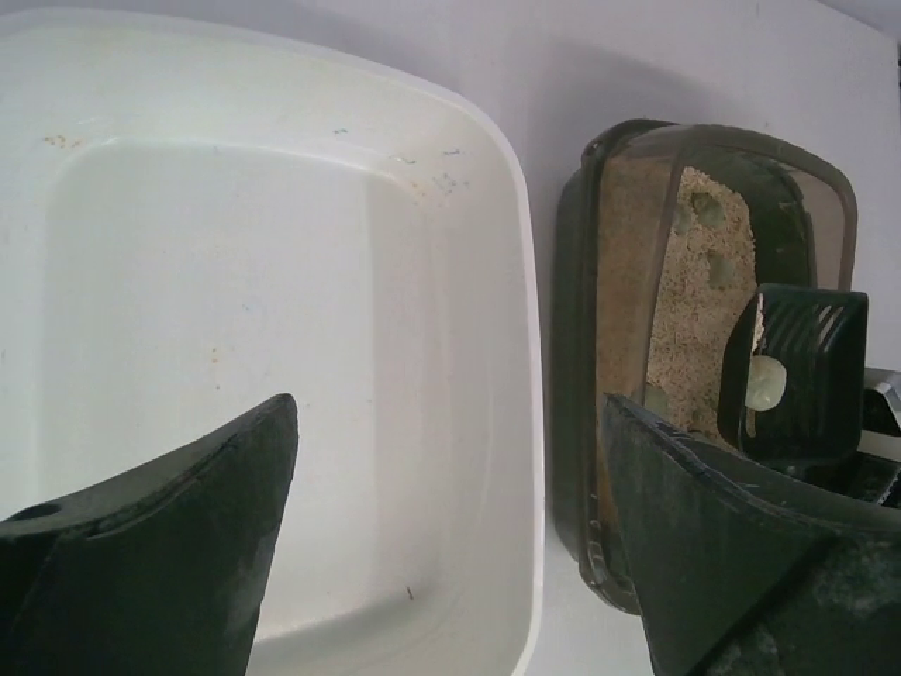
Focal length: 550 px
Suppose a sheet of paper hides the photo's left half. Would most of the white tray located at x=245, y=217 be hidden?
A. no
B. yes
B
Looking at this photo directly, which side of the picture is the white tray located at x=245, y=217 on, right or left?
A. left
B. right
A
